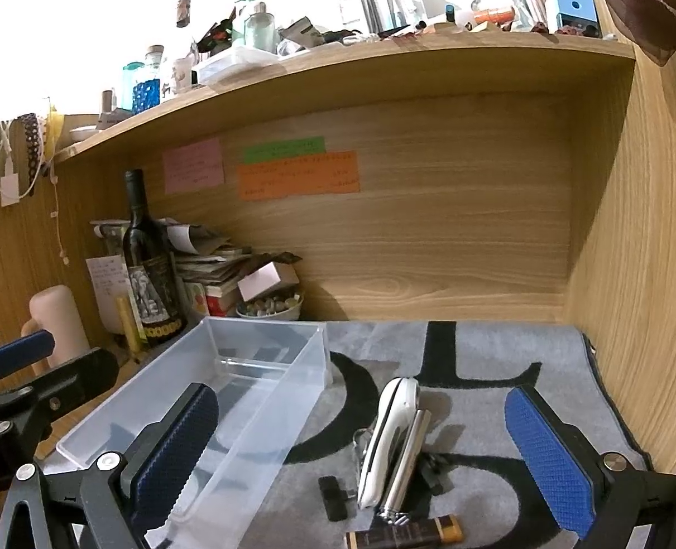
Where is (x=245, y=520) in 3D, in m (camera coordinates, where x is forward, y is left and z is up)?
(0.207, 0.074, -0.185)

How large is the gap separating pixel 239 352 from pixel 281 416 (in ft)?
0.538

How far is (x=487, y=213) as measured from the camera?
0.458m

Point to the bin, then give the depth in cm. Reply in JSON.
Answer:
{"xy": [263, 329], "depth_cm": 39.2}

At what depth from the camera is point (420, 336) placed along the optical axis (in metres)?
0.457

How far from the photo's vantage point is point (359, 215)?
51.9 cm

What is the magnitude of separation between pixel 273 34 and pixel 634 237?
0.485 meters

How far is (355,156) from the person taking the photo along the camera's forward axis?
1.619ft

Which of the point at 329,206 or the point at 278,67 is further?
the point at 329,206

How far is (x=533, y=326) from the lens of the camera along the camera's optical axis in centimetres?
40.2

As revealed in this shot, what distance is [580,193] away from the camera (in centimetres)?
36.5

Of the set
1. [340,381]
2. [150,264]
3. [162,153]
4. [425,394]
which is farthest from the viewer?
[162,153]

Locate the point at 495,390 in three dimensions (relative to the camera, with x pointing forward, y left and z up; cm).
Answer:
(32.9, -17.0, -12.4)

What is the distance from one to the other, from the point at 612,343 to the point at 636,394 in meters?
0.078

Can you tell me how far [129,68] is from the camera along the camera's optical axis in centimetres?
43.2

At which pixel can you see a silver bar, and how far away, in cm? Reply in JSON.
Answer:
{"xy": [408, 458], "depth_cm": 23.7}

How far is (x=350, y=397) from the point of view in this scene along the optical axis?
0.360m

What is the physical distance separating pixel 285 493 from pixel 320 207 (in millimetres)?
410

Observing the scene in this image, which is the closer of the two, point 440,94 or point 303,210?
point 440,94
